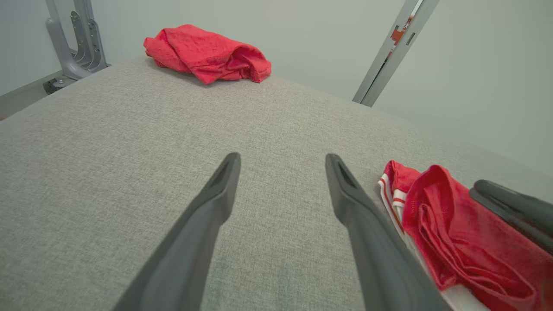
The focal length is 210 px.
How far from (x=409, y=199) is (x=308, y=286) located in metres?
0.121

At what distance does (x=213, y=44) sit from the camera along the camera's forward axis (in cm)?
31.1

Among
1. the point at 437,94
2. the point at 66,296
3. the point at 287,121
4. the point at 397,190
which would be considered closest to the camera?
the point at 66,296

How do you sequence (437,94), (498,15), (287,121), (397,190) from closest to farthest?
(397,190), (287,121), (498,15), (437,94)

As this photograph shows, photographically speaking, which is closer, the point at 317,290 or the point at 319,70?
the point at 317,290

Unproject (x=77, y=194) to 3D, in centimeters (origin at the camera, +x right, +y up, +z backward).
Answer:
(-16.0, -3.8, -16.3)

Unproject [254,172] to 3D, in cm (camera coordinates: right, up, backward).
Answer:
(-2.1, -2.6, -21.7)

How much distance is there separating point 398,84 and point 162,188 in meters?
0.743

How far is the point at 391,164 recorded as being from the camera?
0.787ft

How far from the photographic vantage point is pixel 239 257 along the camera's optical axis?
160 millimetres

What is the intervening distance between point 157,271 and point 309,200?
16.8 centimetres

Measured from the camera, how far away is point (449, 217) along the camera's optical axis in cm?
17.4

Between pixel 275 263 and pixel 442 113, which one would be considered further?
pixel 442 113

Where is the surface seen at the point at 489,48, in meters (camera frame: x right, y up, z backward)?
(0.606, 0.283, -0.564)

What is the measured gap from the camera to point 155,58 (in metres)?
0.320

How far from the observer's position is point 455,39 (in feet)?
1.876

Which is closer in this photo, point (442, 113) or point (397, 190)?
point (397, 190)

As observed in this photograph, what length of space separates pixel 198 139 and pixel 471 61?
791 mm

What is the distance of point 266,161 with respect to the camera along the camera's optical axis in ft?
0.758

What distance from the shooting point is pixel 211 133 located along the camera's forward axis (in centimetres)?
24.4

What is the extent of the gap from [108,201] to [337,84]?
2.292 ft

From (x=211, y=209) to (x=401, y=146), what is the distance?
0.334 meters

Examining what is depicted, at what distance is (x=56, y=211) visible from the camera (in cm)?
15.2
